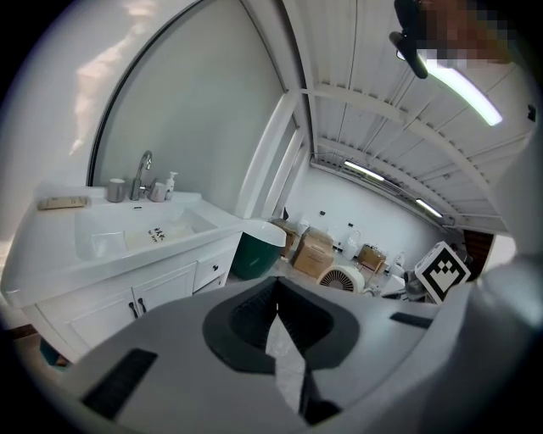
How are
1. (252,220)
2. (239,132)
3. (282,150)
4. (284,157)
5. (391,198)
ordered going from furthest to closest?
(391,198)
(284,157)
(282,150)
(252,220)
(239,132)

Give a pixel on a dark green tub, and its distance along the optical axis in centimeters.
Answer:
[254,255], 119.1 centimeters

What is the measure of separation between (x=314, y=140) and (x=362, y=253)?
13.621ft

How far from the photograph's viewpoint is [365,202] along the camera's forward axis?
4.148 metres

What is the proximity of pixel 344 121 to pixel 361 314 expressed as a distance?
3217 mm

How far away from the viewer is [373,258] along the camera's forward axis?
346.7 cm

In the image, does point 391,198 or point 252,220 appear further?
point 391,198

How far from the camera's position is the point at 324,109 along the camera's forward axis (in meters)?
2.025

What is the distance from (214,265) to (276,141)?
71.17 inches

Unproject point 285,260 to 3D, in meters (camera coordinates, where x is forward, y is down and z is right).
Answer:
(2.311, 0.835, 0.195)

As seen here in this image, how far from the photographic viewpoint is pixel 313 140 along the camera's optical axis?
3.227 meters

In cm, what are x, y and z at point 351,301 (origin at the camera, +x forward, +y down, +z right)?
(6.4, 5.3, 4.8)

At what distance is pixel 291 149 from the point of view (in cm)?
271.9

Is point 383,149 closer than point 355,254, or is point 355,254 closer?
point 383,149

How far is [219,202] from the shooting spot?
1453mm

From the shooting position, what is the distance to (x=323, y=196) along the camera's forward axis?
4548mm

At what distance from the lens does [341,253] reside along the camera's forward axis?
4.265 metres

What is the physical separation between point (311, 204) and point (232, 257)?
4.227 meters

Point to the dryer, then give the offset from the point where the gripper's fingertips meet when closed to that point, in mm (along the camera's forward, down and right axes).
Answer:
(344,277), offset (74, 48, 106)
